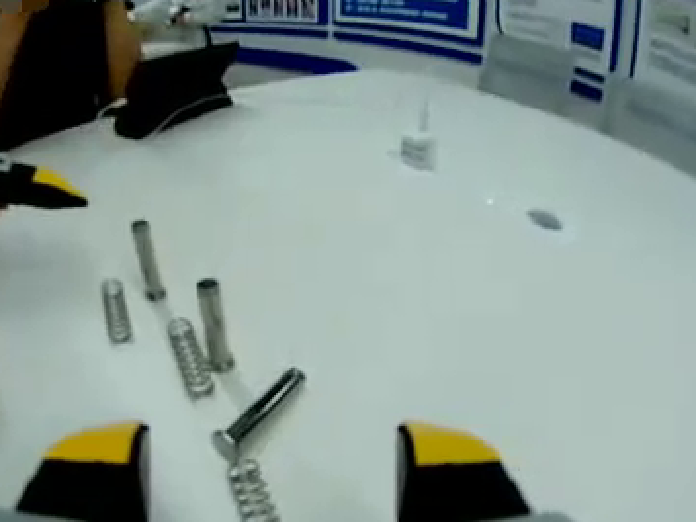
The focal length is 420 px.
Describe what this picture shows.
Metal pins and coil springs lie on a large table, with black and yellow gripper fingers at the bottom edge, a person beside a dark object at the upper left, and posters in the background.

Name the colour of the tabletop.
The tabletop is white.

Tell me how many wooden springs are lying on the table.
The springs are metal, not wooden; there are three.

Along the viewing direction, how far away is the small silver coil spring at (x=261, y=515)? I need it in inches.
5.9

